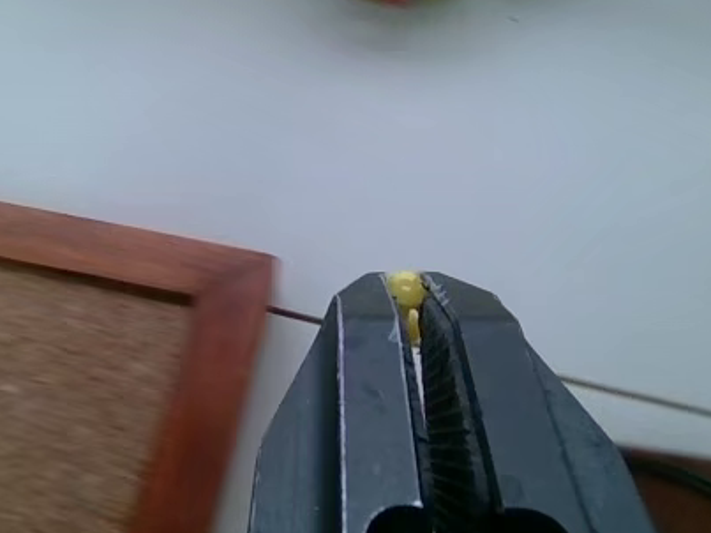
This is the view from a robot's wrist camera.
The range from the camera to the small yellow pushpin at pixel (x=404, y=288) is 9.3 centimeters.
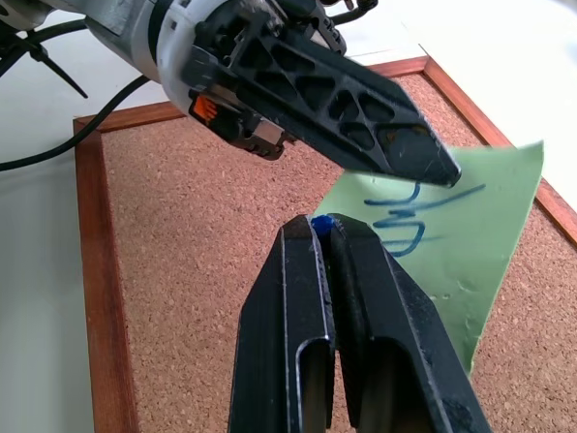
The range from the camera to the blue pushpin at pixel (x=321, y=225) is 8.9 centimeters.
